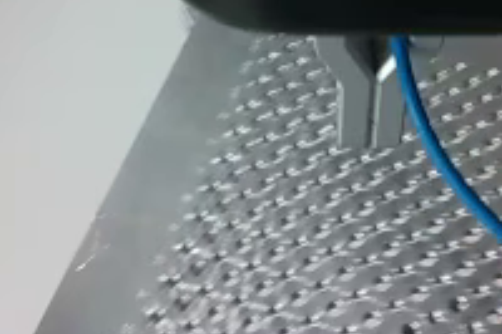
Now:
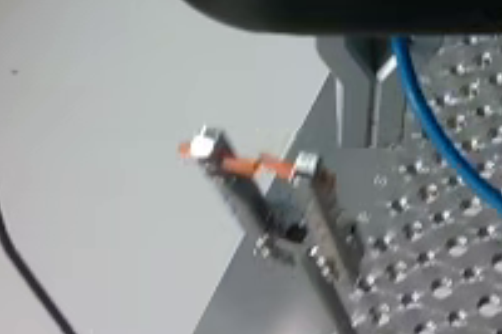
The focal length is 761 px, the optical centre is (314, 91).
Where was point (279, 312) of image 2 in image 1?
out of view
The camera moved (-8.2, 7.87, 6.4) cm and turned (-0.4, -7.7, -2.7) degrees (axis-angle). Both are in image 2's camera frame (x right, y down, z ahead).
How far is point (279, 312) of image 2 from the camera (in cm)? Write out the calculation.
Same point in image 1: out of view, so can't triangulate
Estimated depth ≈ 32.5 cm
